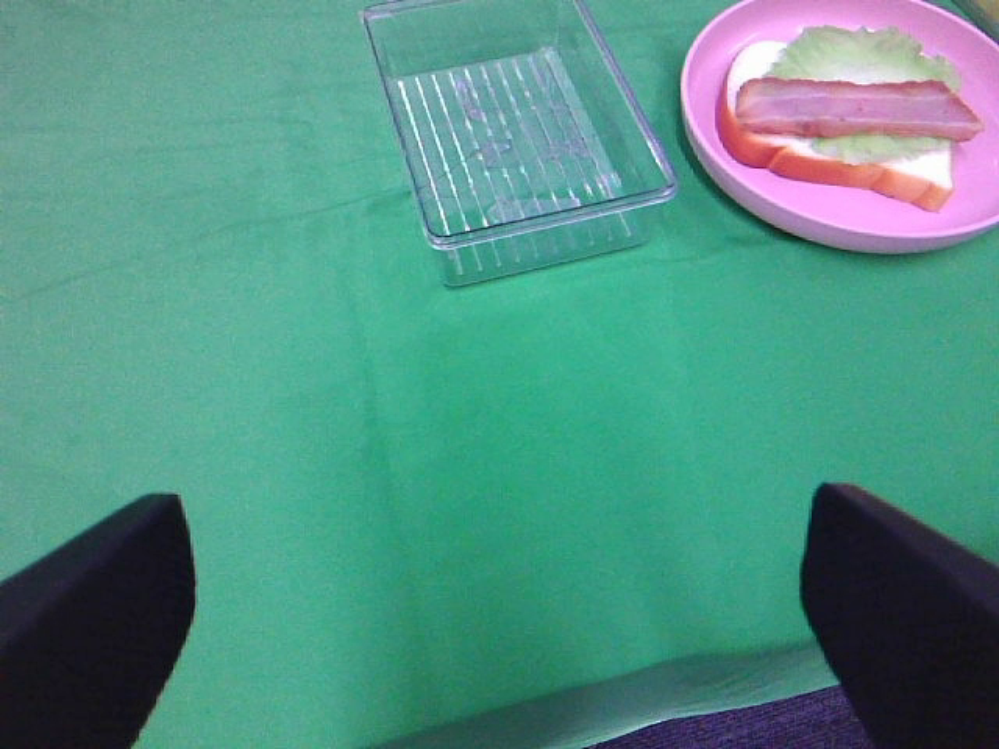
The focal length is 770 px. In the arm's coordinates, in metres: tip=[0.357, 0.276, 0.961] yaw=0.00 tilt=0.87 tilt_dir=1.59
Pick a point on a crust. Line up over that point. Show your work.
Crust: pixel (751, 149)
Going straight down, the gripper lands at: (489, 687)
Error right in the image: about 0.149 m
Error up in the image: about 0.287 m
Image right, in the arm's axes = (cos(yaw), sin(yaw)) = (cos(0.00), sin(0.00)) = (1.000, 0.000)
Image up, in the arm's axes = (-sin(yaw), cos(yaw)) = (0.000, 1.000)
Move = error right * image right + error up * image up = 0.149 * (1.000, 0.000) + 0.287 * (0.000, 1.000) = (0.149, 0.287) m
New position = tip + move = (0.357, 0.276) + (0.149, 0.287) = (0.506, 0.563) m
Distance to move = sqrt(0.149^2 + 0.287^2) = 0.323 m
Lined up before the move (within 0.02 m)? 0.323 >= 0.02, so no
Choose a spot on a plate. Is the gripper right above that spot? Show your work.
Plate: pixel (854, 219)
Going straight down, the gripper lands at: (489, 687)
Error right in the image: about 0.202 m
Error up in the image: about 0.243 m
Image right, in the arm's axes = (cos(yaw), sin(yaw)) = (cos(0.00), sin(0.00)) = (1.000, 0.000)
Image up, in the arm's axes = (-sin(yaw), cos(yaw)) = (0.000, 1.000)
Move = error right * image right + error up * image up = 0.202 * (1.000, 0.000) + 0.243 * (0.000, 1.000) = (0.202, 0.243) m
New position = tip + move = (0.357, 0.276) + (0.202, 0.243) = (0.559, 0.519) m
Distance to move = sqrt(0.202^2 + 0.243^2) = 0.316 m
Lined up (within 0.02 m)? 0.316 >= 0.02, so no
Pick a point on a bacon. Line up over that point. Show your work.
Bacon: pixel (771, 105)
Going straight down, the gripper lands at: (489, 687)
Error right in the image: about 0.155 m
Error up in the image: about 0.298 m
Image right, in the arm's axes = (cos(yaw), sin(yaw)) = (cos(0.00), sin(0.00)) = (1.000, 0.000)
Image up, in the arm's axes = (-sin(yaw), cos(yaw)) = (0.000, 1.000)
Move = error right * image right + error up * image up = 0.155 * (1.000, 0.000) + 0.298 * (0.000, 1.000) = (0.155, 0.298) m
New position = tip + move = (0.357, 0.276) + (0.155, 0.298) = (0.512, 0.574) m
Distance to move = sqrt(0.155^2 + 0.298^2) = 0.336 m
Lined up before the move (within 0.02 m)? 0.336 >= 0.02, so no
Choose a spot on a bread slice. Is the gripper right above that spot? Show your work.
Bread slice: pixel (917, 180)
Going straight down, the gripper lands at: (489, 687)
Error right in the image: about 0.235 m
Error up in the image: about 0.260 m
Image right, in the arm's axes = (cos(yaw), sin(yaw)) = (cos(0.00), sin(0.00)) = (1.000, 0.000)
Image up, in the arm's axes = (-sin(yaw), cos(yaw)) = (0.000, 1.000)
Move = error right * image right + error up * image up = 0.235 * (1.000, 0.000) + 0.260 * (0.000, 1.000) = (0.235, 0.260) m
New position = tip + move = (0.357, 0.276) + (0.235, 0.260) = (0.592, 0.536) m
Distance to move = sqrt(0.235^2 + 0.260^2) = 0.350 m
Lined up (within 0.02 m)? 0.350 >= 0.02, so no
